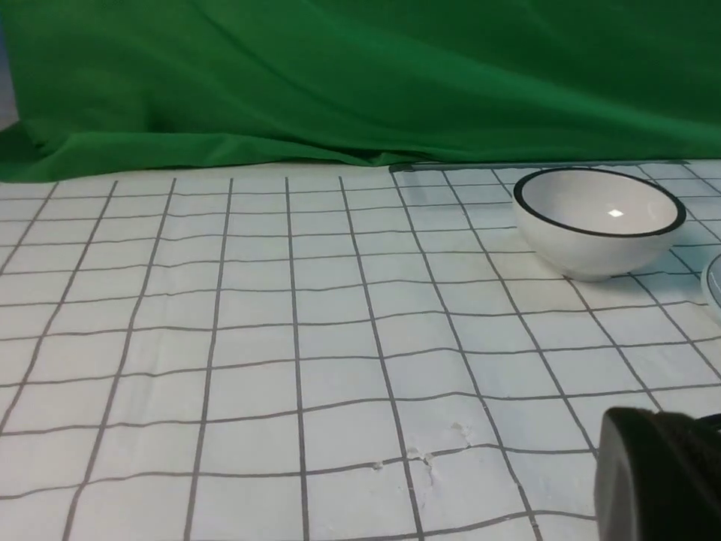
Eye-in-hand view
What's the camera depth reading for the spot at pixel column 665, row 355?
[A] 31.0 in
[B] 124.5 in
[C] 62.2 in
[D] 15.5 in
[D]
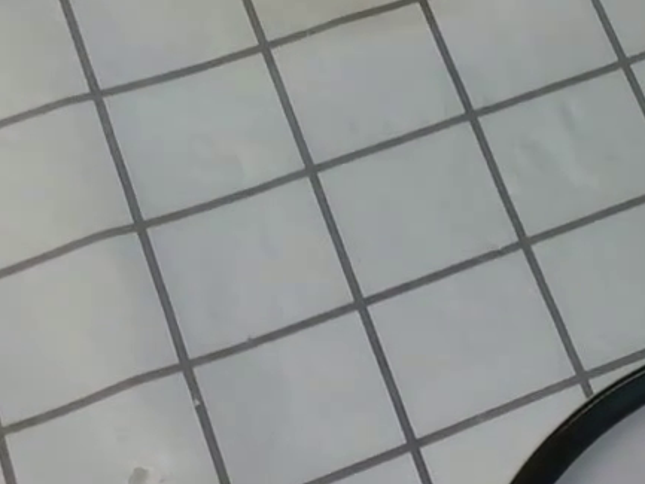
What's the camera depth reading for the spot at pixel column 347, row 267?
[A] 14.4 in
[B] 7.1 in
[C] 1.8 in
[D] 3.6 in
[A]
